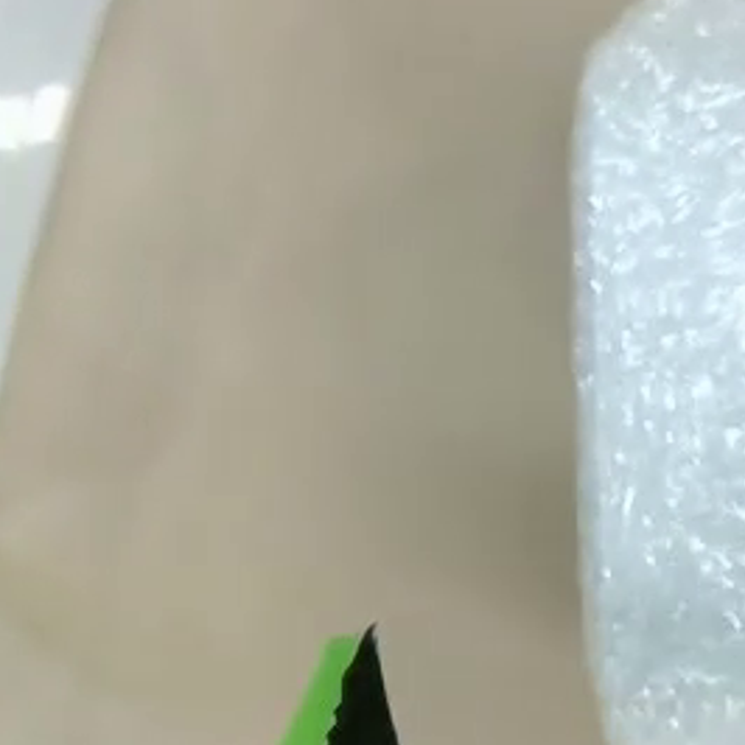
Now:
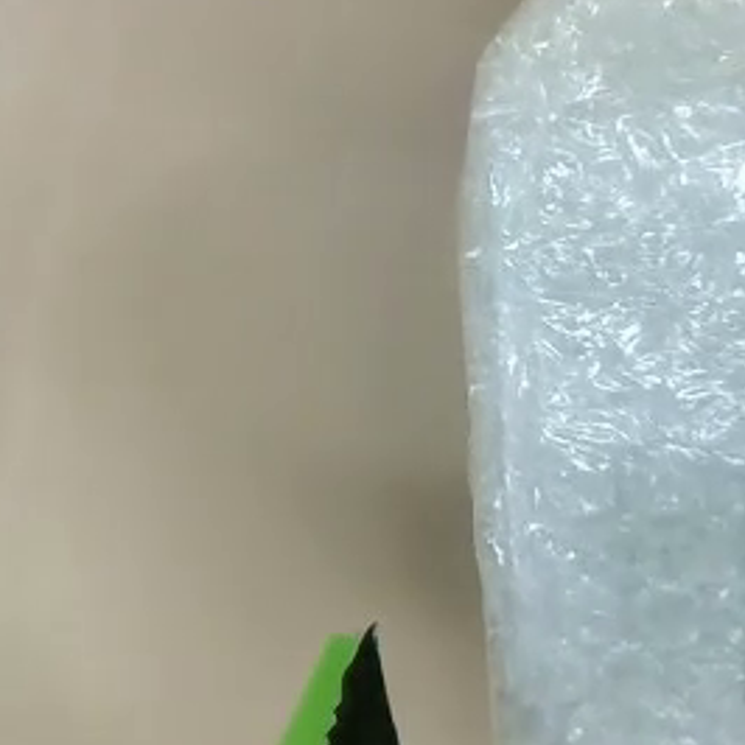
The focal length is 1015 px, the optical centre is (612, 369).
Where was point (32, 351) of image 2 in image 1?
[238, 317]
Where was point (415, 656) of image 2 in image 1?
[523, 557]
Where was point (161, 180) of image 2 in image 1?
[353, 187]
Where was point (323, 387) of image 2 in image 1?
[467, 339]
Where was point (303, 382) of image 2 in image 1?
[452, 335]
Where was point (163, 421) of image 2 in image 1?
[340, 369]
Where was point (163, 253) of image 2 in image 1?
[352, 241]
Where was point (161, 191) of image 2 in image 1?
[353, 196]
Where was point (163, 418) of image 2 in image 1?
[340, 367]
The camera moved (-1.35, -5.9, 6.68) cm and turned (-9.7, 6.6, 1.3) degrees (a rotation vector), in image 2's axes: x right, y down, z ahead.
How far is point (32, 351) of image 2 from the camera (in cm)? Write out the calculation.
Match in image 1: (238, 317)
Lens distortion: too large to triangulate
Estimated depth ~ 21.8 cm
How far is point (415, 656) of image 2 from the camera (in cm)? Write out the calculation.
Match in image 1: (523, 557)
Lens distortion: too large to triangulate
Estimated depth ~ 22.2 cm
